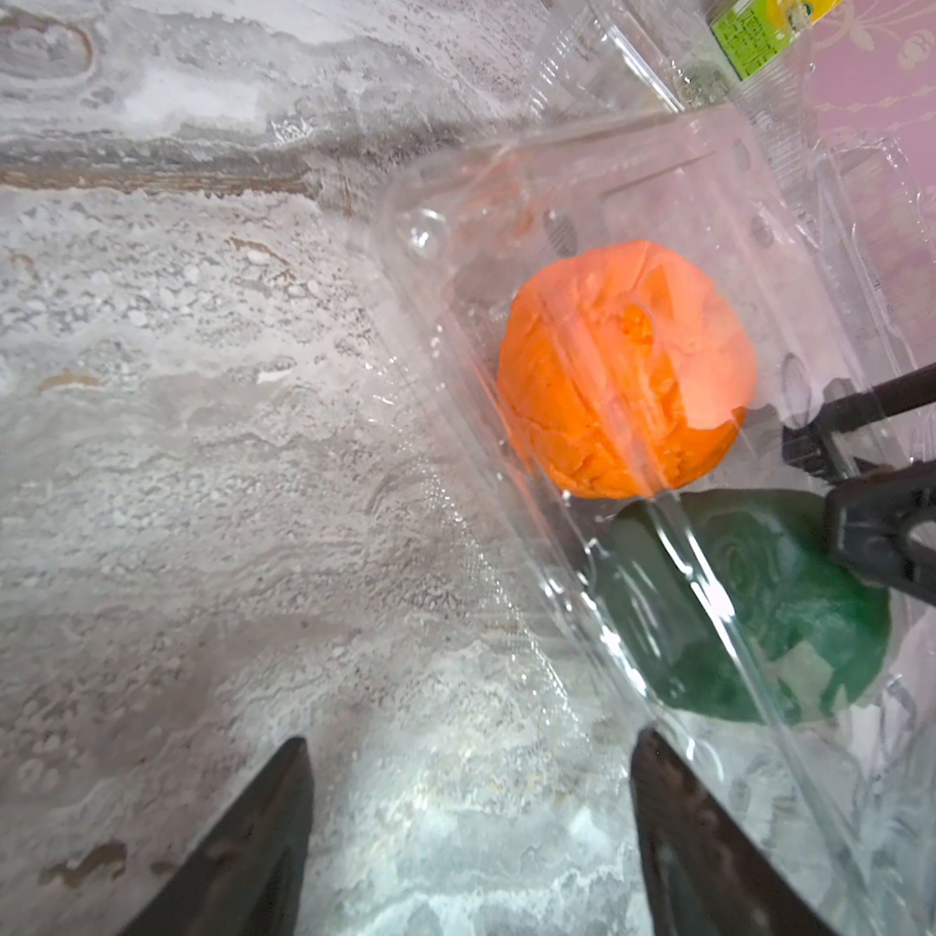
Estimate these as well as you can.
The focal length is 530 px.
Along the approach vector, what's the offset from the TCP to the orange at pixel (629, 359)? 6.0 cm
Within 5 cm, is the end effector aimed at the glossy green fruit at pixel (816, 618)? Return a boolean. false
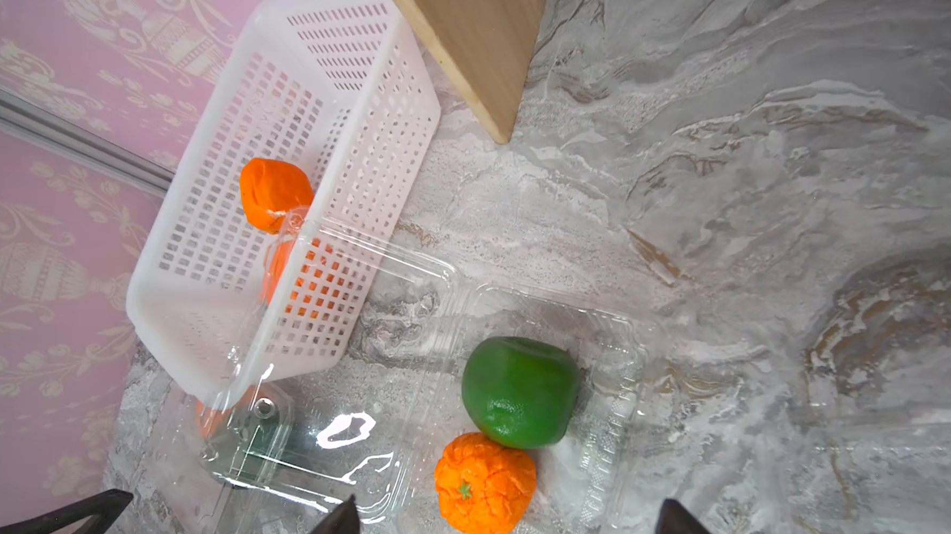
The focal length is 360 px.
Along the approach vector, what's the offset from the TCP to the orange at pixel (485, 475)? 9.1 cm
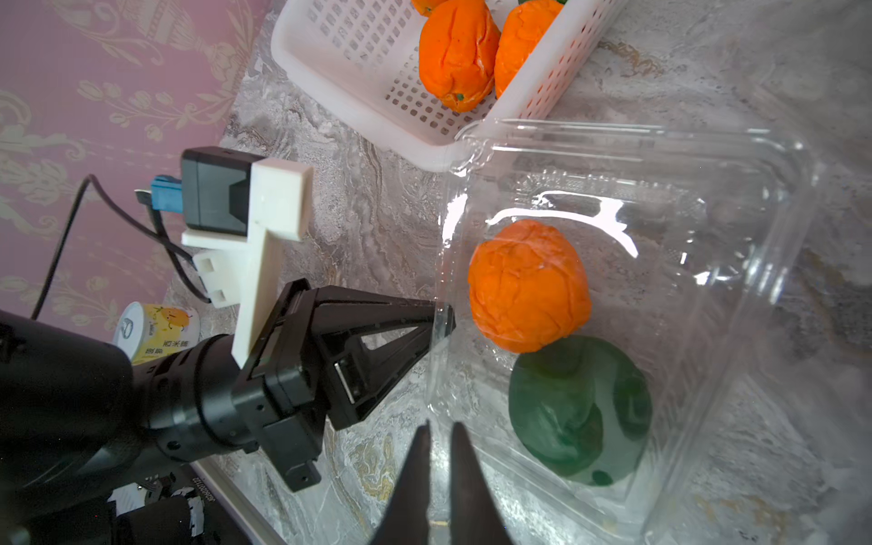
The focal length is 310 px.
Along the approach vector, what's the offset from the TCP to the white basket at pixel (343, 44)? 31.5 cm
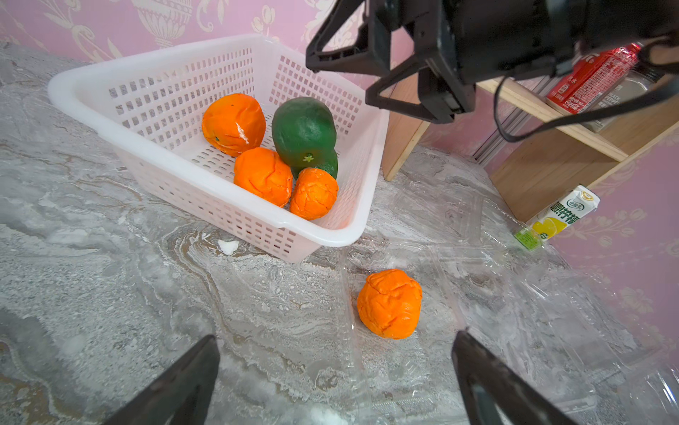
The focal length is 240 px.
Along the approach vector, what's the offset from the TCP to the green fruit at pixel (302, 124)? 19.5 cm
